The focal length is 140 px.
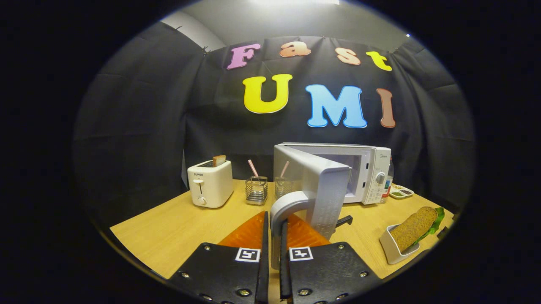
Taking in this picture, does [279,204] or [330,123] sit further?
[330,123]

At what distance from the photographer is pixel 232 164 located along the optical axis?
32.19 inches

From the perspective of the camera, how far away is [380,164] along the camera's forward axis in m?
0.359

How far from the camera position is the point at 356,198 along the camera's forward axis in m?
0.420

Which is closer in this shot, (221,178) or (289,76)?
(221,178)

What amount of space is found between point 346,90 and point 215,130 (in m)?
0.846

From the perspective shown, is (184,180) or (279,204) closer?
(279,204)

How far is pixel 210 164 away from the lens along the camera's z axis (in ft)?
1.653

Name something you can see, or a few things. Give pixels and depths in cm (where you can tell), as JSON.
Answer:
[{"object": "microwave door", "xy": [325, 190], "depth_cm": 11.5}, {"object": "sandwich", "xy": [416, 226]}, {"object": "small white dish", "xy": [391, 249]}, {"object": "wooden table", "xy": [169, 223], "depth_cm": 27.7}, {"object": "white toaster", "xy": [210, 183], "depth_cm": 42.0}, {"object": "door handle", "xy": [282, 210], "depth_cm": 12.0}]

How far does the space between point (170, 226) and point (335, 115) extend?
0.894 metres

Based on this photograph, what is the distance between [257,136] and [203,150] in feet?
1.276

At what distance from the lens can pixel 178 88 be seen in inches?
27.33

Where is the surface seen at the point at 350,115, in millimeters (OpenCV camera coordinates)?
(418, -269, 648)

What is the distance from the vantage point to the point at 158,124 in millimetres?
609

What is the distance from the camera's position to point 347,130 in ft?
2.181

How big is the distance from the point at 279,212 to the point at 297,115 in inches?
26.97

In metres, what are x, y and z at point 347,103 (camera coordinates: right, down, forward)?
(0.411, -0.351, 0.642)

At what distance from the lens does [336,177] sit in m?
0.115
